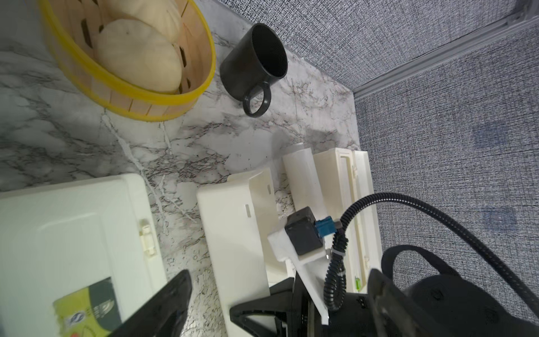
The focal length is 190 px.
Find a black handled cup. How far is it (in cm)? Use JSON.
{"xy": [255, 65], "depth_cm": 27.8}
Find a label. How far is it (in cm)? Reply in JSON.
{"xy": [87, 310], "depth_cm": 13.4}
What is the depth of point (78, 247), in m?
0.13
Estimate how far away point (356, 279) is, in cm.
44.4
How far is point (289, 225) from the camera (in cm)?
16.2
